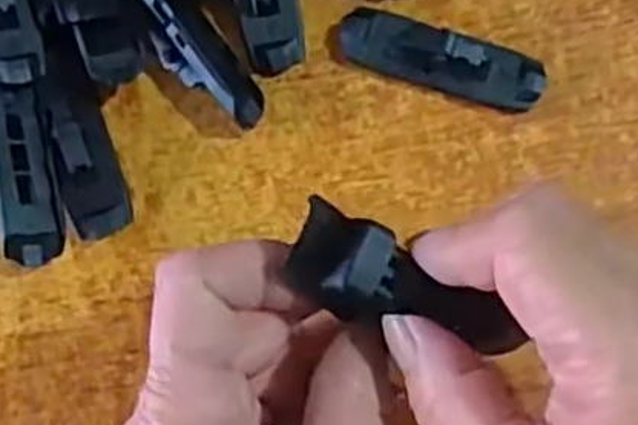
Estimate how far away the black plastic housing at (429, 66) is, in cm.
33.0
